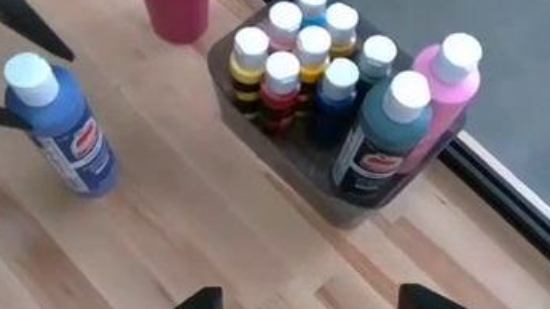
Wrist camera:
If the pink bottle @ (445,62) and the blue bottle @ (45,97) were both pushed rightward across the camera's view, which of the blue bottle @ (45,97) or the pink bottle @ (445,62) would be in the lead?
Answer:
The pink bottle
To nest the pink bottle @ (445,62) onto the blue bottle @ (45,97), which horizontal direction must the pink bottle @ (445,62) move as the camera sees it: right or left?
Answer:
Left
